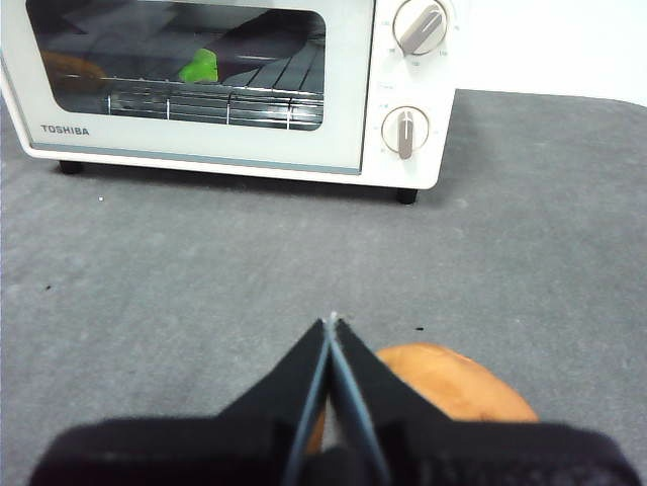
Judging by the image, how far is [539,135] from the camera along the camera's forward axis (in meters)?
0.571

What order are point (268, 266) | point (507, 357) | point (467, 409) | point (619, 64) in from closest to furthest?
1. point (467, 409)
2. point (507, 357)
3. point (268, 266)
4. point (619, 64)

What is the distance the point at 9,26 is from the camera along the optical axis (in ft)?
1.107

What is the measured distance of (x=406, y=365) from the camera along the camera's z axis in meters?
0.200

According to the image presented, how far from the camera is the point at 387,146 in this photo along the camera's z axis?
36.6 cm

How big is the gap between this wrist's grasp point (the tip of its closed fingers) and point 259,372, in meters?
0.139

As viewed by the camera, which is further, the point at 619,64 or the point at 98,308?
the point at 619,64

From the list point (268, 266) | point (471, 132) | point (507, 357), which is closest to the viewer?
point (507, 357)

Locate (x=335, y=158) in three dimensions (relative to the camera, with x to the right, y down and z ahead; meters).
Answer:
(0.003, -0.069, 0.380)

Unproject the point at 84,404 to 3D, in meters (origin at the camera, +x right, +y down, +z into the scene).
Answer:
(-0.127, 0.084, 0.235)

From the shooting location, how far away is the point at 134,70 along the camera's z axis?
355mm

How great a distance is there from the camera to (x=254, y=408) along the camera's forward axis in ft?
0.267

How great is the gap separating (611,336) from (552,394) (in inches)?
2.85

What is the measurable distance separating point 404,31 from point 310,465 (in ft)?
0.970

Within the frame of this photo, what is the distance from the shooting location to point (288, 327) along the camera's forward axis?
28.7cm

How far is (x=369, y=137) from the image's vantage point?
1.194 feet

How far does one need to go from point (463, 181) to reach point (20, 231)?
0.392 meters

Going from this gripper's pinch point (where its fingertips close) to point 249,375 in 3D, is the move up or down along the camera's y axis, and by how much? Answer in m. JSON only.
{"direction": "down", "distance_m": 0.049}

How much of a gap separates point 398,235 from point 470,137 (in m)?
0.245

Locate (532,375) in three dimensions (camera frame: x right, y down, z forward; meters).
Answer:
(0.117, 0.078, 0.268)

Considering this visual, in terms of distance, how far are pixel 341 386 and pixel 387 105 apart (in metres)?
0.284

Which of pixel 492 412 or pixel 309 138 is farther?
pixel 309 138

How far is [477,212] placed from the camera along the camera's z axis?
0.413 meters

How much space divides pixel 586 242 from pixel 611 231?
0.115ft

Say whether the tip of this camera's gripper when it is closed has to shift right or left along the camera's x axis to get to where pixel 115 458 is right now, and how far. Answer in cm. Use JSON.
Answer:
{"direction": "left", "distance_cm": 2.4}

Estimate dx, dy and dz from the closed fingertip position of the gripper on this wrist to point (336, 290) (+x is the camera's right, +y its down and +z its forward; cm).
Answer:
(0.3, 0.8, 18.4)

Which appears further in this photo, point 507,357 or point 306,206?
point 306,206
